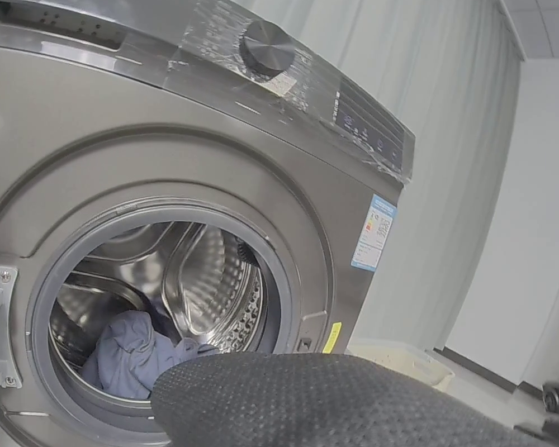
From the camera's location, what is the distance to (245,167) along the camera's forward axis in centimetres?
31.5

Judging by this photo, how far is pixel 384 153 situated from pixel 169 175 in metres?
0.29

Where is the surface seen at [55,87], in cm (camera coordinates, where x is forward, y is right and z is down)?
(20.0, -18.1, -12.3)

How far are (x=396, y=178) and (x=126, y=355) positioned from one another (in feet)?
1.72

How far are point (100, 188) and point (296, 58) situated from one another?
0.24 metres

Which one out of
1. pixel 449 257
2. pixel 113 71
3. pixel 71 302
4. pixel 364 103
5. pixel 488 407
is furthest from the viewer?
pixel 449 257

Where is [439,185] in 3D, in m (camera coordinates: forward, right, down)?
(1.540, 0.897, -0.243)

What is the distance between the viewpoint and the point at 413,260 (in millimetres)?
1544

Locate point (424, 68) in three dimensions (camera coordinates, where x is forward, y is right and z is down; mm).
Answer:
(1297, 695, -789)

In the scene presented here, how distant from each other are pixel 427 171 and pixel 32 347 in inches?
64.83

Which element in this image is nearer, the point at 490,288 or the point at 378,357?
the point at 378,357

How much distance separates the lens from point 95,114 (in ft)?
0.73

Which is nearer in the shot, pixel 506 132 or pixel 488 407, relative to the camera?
pixel 488 407

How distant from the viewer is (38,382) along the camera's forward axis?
21.2 centimetres

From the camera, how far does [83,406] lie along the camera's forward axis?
0.25 m

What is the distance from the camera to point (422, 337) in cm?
186.1

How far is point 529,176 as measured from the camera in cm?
197.9

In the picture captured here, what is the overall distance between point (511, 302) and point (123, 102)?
2609mm

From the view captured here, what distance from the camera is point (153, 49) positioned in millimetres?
233

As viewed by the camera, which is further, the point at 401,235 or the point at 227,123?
the point at 401,235

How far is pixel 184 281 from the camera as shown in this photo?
0.58 metres

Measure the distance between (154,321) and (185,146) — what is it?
41.3cm

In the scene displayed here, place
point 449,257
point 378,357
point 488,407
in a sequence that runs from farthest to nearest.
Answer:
point 449,257, point 488,407, point 378,357
